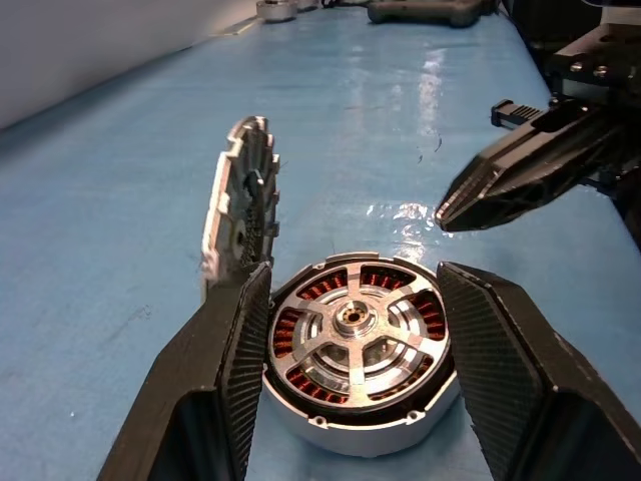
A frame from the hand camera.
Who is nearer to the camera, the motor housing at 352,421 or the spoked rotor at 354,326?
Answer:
Pretty sure it's the motor housing.
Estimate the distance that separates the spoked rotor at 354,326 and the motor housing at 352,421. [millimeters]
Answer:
They're about 43 millimetres apart.
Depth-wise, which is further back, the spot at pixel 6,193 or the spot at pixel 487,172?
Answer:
That would be the spot at pixel 6,193.
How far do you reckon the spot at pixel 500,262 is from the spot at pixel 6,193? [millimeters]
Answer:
Roughly 435 millimetres.
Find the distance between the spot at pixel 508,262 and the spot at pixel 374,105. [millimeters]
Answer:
Estimated: 275 millimetres.
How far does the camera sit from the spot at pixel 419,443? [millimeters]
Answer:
Approximately 165 millimetres.
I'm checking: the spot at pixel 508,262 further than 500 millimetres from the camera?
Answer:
no
